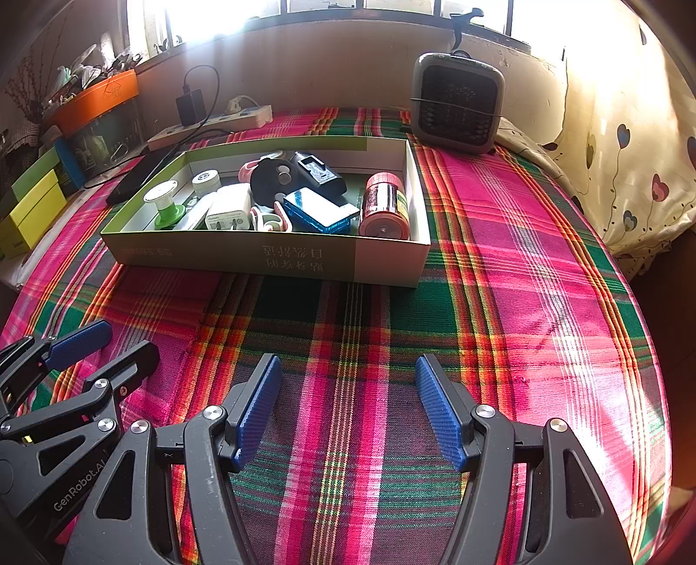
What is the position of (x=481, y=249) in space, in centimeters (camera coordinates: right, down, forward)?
(9.9, -3.1, 17.8)

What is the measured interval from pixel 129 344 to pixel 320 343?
5.01 inches

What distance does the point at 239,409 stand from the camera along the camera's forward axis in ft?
0.24

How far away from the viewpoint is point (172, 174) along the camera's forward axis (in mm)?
220

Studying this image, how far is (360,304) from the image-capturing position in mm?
148

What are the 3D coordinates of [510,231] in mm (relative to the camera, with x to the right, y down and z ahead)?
(140, -51, 194)

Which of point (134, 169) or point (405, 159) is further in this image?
point (134, 169)

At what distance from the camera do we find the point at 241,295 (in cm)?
15.3

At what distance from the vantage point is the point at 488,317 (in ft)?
0.47

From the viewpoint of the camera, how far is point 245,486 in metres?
0.09

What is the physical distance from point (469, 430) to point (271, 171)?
210 millimetres

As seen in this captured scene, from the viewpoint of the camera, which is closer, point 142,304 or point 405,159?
point 142,304

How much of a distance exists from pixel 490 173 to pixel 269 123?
360mm

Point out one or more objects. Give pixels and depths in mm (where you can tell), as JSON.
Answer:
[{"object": "blue case", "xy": [318, 211], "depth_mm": 173}, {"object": "small grey heater", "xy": [457, 104], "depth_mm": 250}, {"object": "black holder", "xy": [320, 174], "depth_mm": 199}, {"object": "heart-print curtain", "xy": [631, 174]}, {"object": "red-capped jar", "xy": [385, 209], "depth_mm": 149}]

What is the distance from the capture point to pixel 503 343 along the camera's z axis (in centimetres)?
13.1

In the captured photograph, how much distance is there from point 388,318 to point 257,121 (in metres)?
0.40

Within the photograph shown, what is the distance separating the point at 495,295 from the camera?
0.15m

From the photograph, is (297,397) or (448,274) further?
(448,274)
